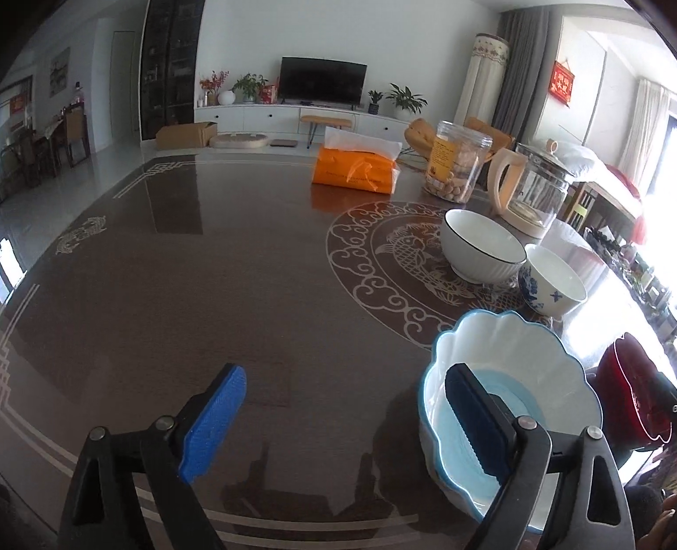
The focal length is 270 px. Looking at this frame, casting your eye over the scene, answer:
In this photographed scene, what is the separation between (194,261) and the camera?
0.862 feet

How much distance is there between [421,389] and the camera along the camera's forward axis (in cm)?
13.3

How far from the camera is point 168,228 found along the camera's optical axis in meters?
0.305

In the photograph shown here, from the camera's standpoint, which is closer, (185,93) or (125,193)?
(125,193)

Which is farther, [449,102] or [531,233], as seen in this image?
[449,102]

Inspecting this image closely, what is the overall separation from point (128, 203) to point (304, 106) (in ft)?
8.147

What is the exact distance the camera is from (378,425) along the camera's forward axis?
6.47 inches

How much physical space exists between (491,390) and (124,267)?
1.285ft

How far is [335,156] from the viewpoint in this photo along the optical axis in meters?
0.430

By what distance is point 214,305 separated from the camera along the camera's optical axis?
224 millimetres

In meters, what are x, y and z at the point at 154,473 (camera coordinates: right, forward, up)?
(-0.048, 0.043, -0.050)

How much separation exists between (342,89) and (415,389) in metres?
2.898

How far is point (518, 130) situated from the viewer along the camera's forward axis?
6.042ft

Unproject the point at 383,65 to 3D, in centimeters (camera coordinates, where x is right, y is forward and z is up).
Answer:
(44.3, 212.8, 216.2)

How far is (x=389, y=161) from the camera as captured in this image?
447mm

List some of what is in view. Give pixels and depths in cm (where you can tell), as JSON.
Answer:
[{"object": "blue-rimmed scalloped bowl", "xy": [516, 354], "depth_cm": 19.4}, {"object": "blue-flowered white bowl", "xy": [553, 288], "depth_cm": 23.5}, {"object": "black-rimmed white bowl", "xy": [480, 249]}, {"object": "red flower-shaped dish", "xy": [630, 385]}, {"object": "glass kettle", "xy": [533, 188]}, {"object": "orange pack", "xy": [354, 170], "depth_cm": 43.7}]

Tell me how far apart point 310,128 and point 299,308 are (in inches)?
104.55

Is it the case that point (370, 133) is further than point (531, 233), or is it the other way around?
point (370, 133)
